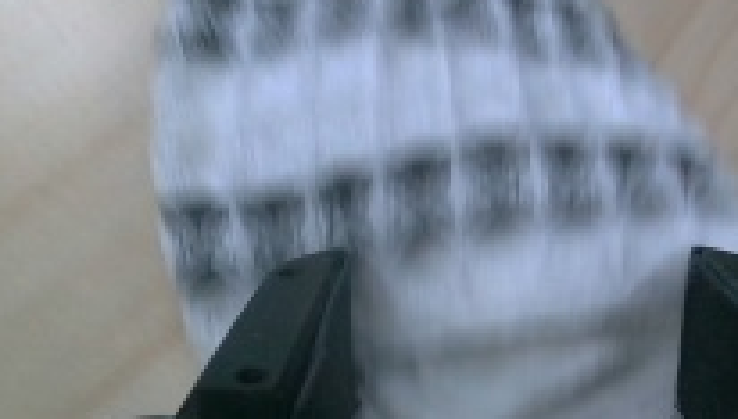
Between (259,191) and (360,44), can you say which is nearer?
(259,191)

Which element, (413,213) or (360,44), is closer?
(413,213)

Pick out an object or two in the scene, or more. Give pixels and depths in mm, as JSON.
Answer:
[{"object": "cloth", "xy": [438, 191], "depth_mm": 118}]

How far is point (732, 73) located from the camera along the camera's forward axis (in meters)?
0.153

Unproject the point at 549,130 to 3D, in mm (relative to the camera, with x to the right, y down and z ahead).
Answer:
(30, -13, 129)

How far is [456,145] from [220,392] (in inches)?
2.59

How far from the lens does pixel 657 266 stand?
11.2cm

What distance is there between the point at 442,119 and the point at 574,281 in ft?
0.118

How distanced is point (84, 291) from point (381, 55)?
0.063 m

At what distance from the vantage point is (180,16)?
0.150 meters

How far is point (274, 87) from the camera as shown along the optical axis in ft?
0.439

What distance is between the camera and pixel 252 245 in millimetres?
113

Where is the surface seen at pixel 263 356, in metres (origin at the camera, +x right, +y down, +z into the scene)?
(-0.010, 0.014, 0.076)

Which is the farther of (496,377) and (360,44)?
(360,44)

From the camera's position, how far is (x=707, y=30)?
159 millimetres

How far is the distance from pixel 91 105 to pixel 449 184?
7.0cm

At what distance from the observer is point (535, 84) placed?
0.450 feet

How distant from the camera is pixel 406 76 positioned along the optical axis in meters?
0.135
